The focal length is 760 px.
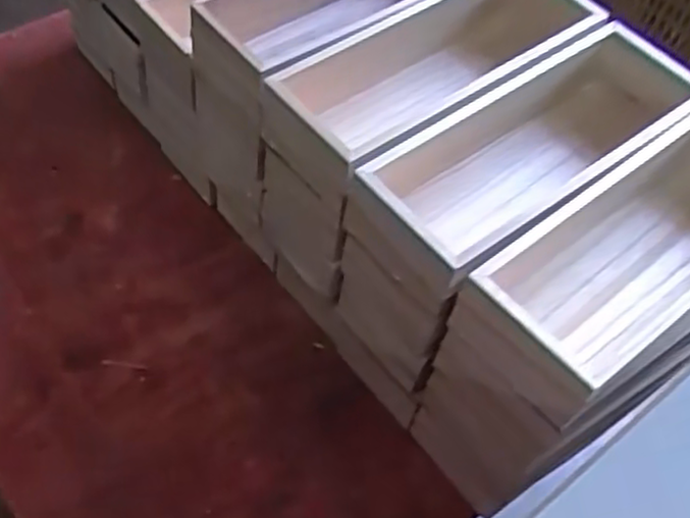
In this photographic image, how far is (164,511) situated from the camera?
614 mm

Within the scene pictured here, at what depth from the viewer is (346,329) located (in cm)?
68.2

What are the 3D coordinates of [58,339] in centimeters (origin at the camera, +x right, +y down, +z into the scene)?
(-27.1, 7.5, 68.8)

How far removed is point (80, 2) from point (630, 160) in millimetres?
583

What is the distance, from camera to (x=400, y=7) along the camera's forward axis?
63.6 centimetres

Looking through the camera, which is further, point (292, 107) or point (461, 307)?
point (292, 107)

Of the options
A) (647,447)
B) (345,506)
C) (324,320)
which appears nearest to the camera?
(647,447)

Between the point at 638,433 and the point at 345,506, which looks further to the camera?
the point at 345,506

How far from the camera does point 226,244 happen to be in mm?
781

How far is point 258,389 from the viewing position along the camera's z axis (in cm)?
68.5

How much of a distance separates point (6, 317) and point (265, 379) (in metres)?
0.256

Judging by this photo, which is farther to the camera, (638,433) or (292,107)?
(292,107)

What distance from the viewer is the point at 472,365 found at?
0.540 meters

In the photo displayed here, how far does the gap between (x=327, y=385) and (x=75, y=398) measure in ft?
0.755

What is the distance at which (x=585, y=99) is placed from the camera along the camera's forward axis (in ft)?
2.239

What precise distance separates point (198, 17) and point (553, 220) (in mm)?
315

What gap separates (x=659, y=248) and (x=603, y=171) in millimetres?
88

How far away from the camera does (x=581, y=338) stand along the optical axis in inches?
21.00

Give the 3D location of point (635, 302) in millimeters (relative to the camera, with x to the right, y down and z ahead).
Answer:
(204, 32, 558)

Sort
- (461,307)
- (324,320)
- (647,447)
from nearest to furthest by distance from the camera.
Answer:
(647,447) → (461,307) → (324,320)

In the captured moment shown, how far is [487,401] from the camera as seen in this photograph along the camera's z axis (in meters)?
0.547

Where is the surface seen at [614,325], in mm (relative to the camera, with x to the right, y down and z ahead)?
(185, 47, 546)

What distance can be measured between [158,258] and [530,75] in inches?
15.33
